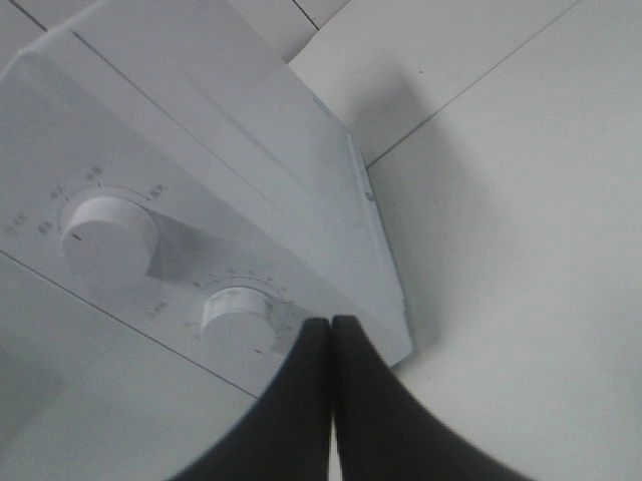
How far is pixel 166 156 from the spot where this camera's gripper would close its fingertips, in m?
0.122

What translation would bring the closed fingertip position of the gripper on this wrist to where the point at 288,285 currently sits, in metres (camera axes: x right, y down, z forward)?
(-0.017, 0.000, 0.129)

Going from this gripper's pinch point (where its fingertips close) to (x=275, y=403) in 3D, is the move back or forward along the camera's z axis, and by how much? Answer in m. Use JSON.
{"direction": "back", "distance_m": 0.039}

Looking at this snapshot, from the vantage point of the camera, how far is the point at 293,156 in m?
0.325

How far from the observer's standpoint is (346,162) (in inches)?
16.68

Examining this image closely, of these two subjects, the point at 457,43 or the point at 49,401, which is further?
the point at 457,43

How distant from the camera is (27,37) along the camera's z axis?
0.838 meters

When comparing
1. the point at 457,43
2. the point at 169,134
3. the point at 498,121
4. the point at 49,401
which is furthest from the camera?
the point at 457,43

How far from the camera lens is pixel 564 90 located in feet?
1.216

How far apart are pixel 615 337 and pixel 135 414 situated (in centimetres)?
25.5

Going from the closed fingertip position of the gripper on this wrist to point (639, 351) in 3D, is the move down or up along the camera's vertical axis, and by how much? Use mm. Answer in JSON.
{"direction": "down", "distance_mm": 24}

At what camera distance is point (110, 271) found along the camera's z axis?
216 mm

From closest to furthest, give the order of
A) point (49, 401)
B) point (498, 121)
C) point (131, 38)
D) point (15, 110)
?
point (15, 110) → point (131, 38) → point (49, 401) → point (498, 121)

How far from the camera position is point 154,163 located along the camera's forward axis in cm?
20.7

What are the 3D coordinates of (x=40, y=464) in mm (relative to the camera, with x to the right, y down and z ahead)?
(-172, 148, 310)

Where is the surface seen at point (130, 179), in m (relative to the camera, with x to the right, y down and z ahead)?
(-0.079, -0.018, 0.209)

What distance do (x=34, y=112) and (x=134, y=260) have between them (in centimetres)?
6.8

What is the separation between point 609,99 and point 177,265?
292 millimetres

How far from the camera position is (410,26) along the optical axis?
675 millimetres

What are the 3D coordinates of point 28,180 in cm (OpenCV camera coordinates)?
(-11.8, -1.7, 20.5)

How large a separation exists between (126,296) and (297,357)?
171 millimetres

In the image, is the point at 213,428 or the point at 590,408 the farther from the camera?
the point at 213,428

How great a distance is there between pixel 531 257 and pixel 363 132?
0.306m

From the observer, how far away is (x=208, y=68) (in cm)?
30.2

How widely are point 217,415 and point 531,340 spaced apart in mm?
183

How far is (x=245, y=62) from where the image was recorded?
37.5 centimetres

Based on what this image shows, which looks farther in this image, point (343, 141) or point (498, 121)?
point (343, 141)
